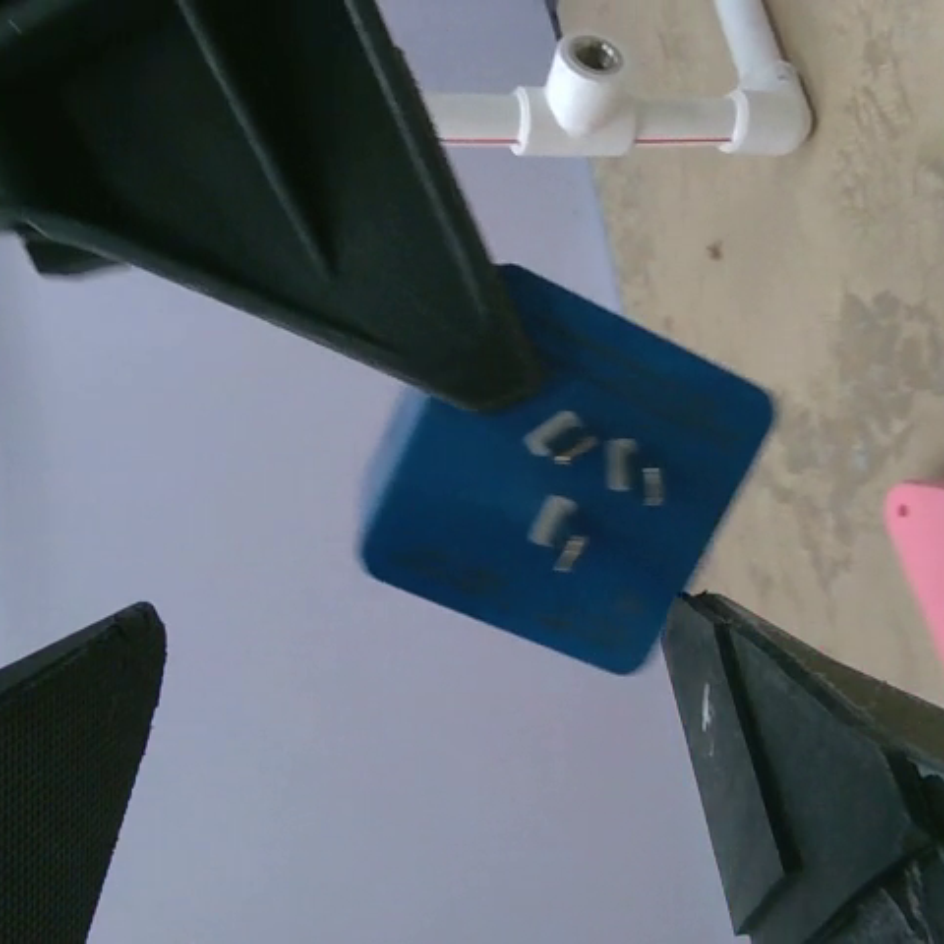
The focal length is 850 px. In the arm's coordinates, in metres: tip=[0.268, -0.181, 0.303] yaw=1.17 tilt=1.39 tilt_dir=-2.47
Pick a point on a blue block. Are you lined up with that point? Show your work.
Blue block: at (465, 486)
Spot straight below the gripper: (512, 609)
Error right in the picture ≈ -0.002 m
Error up in the picture ≈ 0.023 m
Picture right, in the arm's axes = (cos(yaw), sin(yaw)) = (cos(1.17), sin(1.17)) = (0.390, 0.921)
Picture up, in the arm's axes = (-sin(yaw), cos(yaw)) = (-0.921, 0.390)
Move = error right · picture right + error up · picture up = -0.002 · (0.390, 0.921) + 0.023 · (-0.921, 0.390) = (-0.022, 0.007) m
Target = tip + move = (0.268, -0.181) + (-0.022, 0.007) = (0.246, -0.174) m
Length of the move = √((-0.022)² + 0.007²) = 0.023 m
Lined up (within 0.02 m)? 0.023 ≥ 0.02, so no
